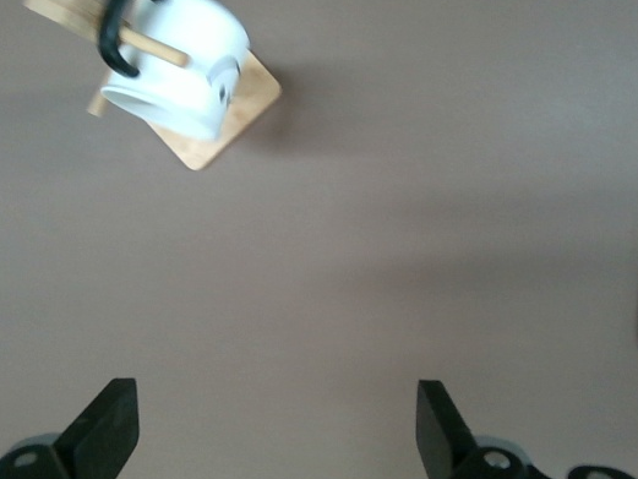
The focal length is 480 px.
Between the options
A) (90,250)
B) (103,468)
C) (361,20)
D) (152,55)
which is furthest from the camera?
(90,250)

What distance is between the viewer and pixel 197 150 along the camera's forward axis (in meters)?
0.615

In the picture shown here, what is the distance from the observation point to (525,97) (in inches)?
23.89

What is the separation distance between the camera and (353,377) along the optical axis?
2.193 ft

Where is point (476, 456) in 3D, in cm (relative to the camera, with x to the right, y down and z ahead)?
(3.6, 4.9, 11.0)

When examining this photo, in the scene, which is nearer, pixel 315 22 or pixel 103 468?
pixel 103 468

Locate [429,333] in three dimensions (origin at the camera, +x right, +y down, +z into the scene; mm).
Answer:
(150, 129, 656)

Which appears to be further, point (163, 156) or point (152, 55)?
point (163, 156)

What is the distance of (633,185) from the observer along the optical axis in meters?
0.621

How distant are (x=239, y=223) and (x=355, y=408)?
1.005 feet

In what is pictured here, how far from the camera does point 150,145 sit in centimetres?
62.5

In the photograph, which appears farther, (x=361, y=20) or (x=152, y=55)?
(x=361, y=20)

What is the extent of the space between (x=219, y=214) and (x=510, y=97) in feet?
1.339

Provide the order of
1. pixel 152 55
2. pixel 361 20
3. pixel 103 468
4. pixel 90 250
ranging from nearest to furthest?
pixel 103 468
pixel 152 55
pixel 361 20
pixel 90 250

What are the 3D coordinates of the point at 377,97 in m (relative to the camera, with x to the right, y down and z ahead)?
(0.076, -0.184, 0.610)

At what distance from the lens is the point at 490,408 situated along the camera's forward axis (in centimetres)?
67.1

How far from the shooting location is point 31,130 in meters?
0.625

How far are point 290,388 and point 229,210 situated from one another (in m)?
0.265

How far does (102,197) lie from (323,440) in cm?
46.0

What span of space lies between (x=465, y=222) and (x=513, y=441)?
0.321 m

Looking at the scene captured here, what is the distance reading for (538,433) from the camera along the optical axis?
0.675m

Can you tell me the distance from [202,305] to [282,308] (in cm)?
11.1

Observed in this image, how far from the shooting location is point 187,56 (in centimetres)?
28.9
